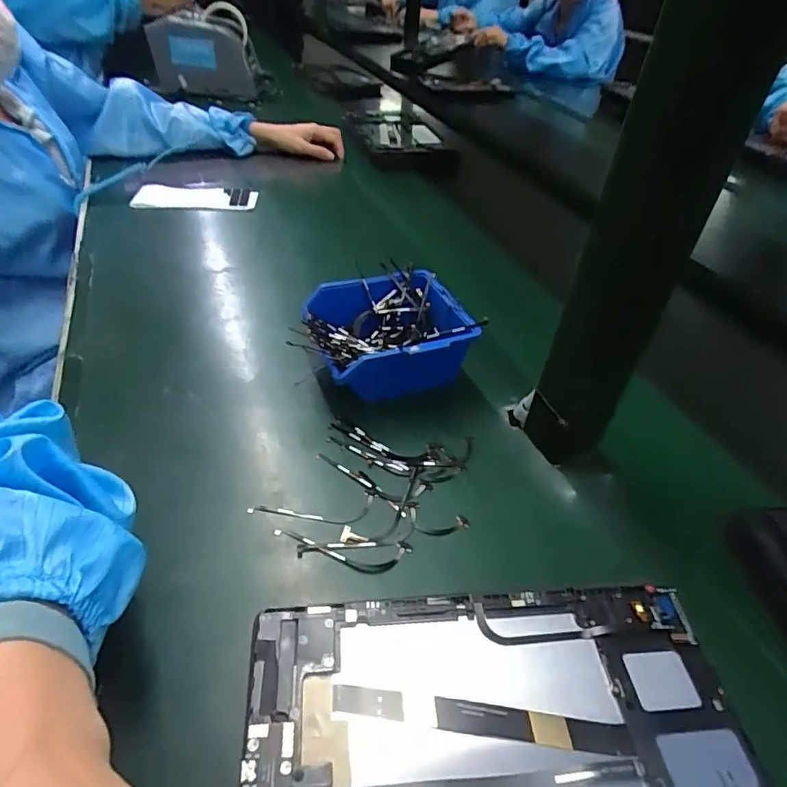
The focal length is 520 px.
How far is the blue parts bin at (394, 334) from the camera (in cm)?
45.0
